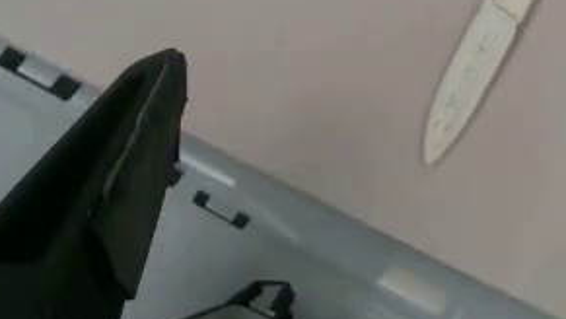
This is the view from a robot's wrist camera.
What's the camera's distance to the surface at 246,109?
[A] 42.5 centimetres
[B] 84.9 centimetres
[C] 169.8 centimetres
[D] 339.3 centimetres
[A] 42.5 centimetres
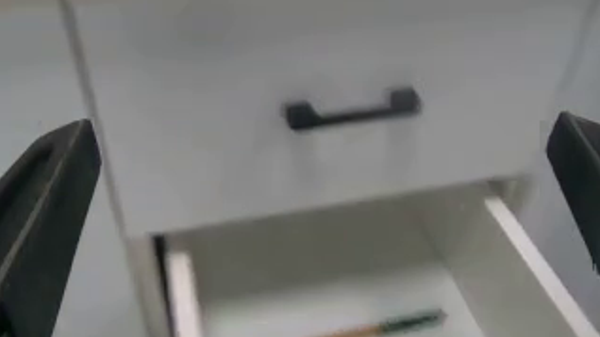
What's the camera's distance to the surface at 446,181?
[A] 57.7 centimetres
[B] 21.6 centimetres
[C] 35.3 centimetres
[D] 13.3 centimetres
[A] 57.7 centimetres
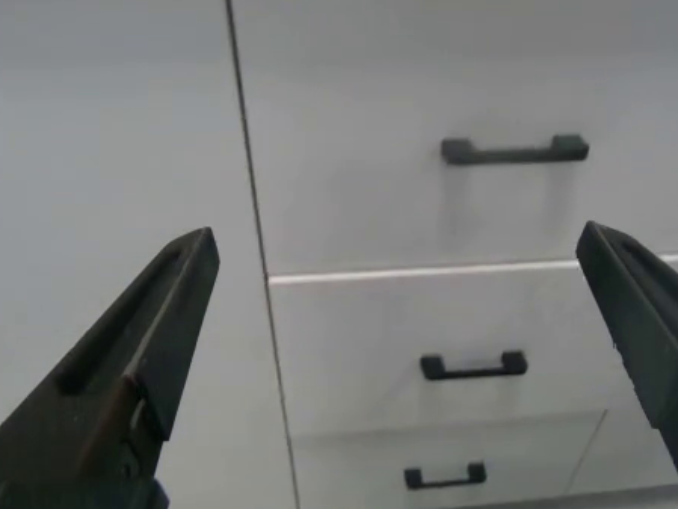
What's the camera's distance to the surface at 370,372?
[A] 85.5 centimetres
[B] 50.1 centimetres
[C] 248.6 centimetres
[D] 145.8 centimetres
[B] 50.1 centimetres
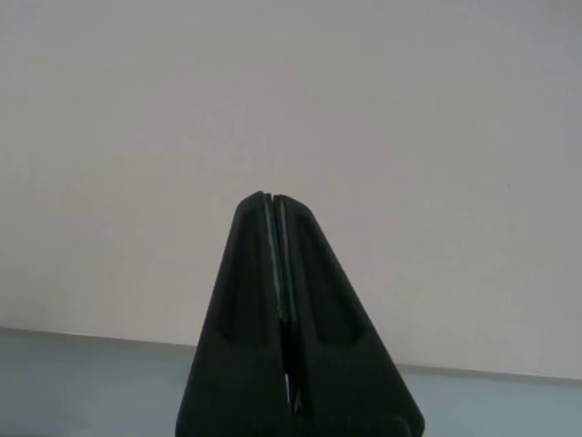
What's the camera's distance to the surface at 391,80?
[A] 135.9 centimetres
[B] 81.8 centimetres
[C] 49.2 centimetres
[C] 49.2 centimetres
